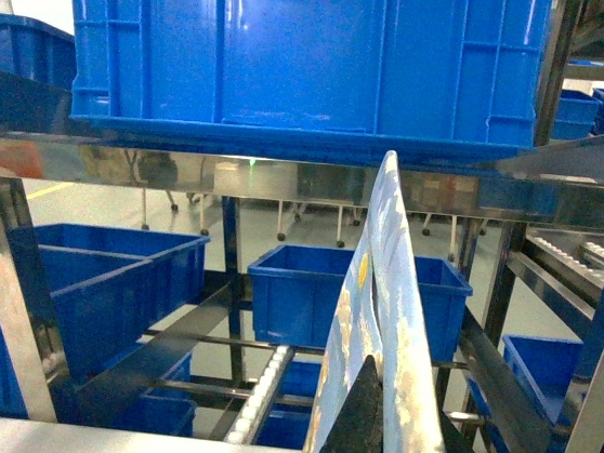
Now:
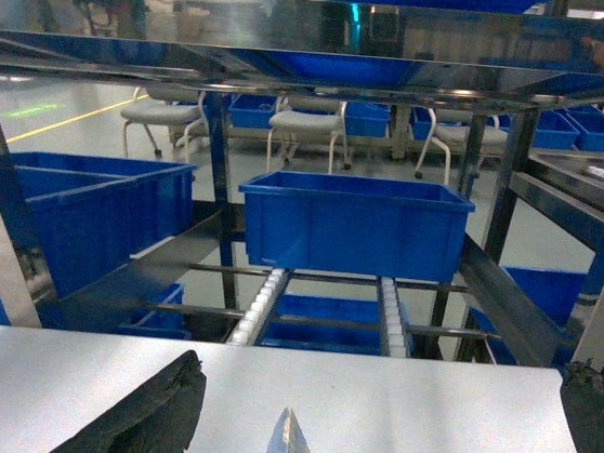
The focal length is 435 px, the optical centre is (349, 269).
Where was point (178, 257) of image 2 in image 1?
[187, 329]
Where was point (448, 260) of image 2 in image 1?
[447, 342]
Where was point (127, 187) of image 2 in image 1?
[143, 269]
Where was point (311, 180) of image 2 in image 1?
[317, 255]
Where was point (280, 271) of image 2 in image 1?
[285, 349]
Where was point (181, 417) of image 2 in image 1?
on the gripper
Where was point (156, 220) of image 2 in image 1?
[169, 293]
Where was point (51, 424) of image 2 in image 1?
out of view
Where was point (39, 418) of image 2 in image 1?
out of view
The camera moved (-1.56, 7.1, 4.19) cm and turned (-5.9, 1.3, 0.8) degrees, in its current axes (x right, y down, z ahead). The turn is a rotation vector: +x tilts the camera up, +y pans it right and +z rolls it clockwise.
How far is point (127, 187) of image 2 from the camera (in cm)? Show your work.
Match in image 1: (143, 269)
Lens distortion: small
With the camera's turn undone = (143, 269) rotated by (5.9, -1.3, -0.8) degrees = (129, 227)
Shift in y = 227 - 187 = 40 px
Pixels from centre = 227 - 269 = -42 px
Depth = (focal length * move down - pixels from centre * move ahead) / shift = (435 * 7.1 - (-42) * 4.19) / 40 = (3088.5 - (-175.98)) / 40 = 3264.48 / 40 = 81.6 cm
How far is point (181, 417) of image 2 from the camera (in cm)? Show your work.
Match in image 1: it moves with the camera, so can't triangulate
Estimated depth ≈ 8.8 cm
